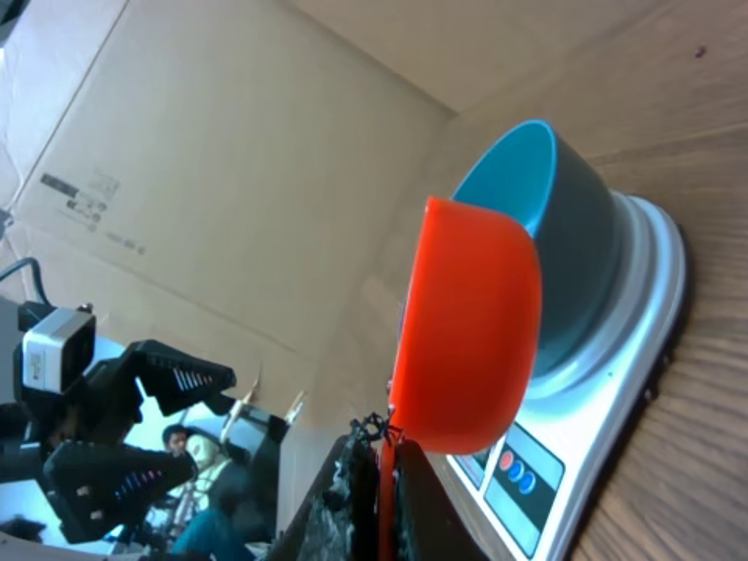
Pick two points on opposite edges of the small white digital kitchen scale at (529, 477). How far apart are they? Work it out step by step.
True size ≈ 20.9 cm
Opposite edges: (495, 529), (660, 211)
Size in pixels = √((660 − 495)² + (529 − 211)²) = 358 px
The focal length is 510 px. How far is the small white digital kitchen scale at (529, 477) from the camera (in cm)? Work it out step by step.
Depth = focal length × true size / size in pixels = 510 × 20.9 / 358 = 29.8 cm
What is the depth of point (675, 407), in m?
0.246
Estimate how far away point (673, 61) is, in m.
0.392
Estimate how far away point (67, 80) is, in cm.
97.1
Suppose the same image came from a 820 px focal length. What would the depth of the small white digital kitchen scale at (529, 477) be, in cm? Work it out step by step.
Depth = focal length × true size / size in pixels = 820 × 20.9 / 358 = 47.9 cm
